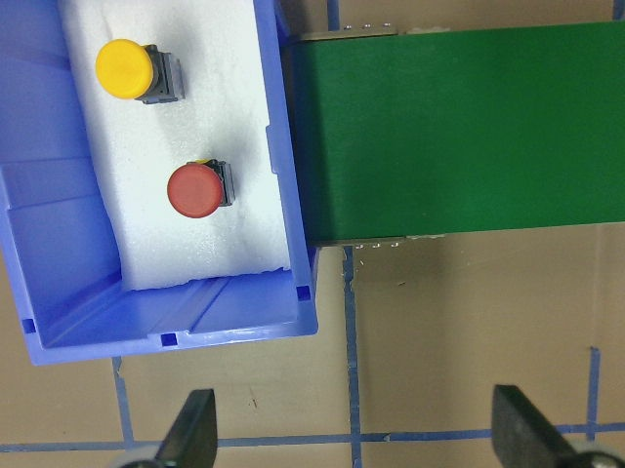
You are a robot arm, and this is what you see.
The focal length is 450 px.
The vertical direction in the picture that takes the yellow cap at (124, 70) to the blue plastic bin at (76, 312) is down.
Looking at the blue plastic bin at (76, 312), you'd find the gripper off to the right in this shot.
The gripper backs away from the yellow cap at (124, 70) by moving to the right.
